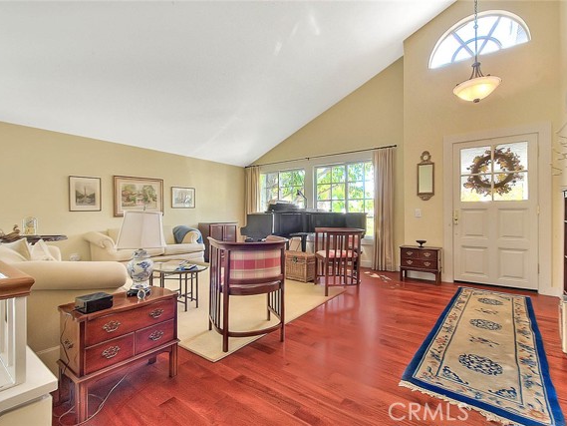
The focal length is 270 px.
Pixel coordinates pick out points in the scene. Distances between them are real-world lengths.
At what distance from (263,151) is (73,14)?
4.60 metres

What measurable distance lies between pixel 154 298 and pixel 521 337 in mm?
3046

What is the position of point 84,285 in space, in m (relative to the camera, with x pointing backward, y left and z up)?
(-1.88, 1.34, -0.49)

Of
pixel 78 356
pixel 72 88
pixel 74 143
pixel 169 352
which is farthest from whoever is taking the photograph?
pixel 74 143

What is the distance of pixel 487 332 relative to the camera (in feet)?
8.12

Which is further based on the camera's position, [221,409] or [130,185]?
[130,185]

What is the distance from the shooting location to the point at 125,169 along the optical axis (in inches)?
215

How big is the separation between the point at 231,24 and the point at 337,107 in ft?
10.3

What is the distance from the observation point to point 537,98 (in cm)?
364

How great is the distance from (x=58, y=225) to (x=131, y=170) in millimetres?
1557

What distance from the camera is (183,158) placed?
6.45 m

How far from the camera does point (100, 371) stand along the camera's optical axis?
1552 mm

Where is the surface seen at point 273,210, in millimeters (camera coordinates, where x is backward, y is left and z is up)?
(-5543, 196, 63)

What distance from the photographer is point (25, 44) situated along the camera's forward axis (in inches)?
120

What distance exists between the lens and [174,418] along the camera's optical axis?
151 centimetres

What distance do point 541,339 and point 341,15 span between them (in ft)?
14.2

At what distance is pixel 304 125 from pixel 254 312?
477 cm

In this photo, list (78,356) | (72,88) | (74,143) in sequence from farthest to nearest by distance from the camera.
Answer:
(74,143)
(72,88)
(78,356)

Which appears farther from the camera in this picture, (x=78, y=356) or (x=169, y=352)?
(x=169, y=352)

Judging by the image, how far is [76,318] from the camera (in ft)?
4.92

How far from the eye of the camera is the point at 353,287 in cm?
405

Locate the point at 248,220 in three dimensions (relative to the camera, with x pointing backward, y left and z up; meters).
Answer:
(-5.55, 0.70, -0.16)

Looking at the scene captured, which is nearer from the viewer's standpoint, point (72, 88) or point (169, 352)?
point (169, 352)
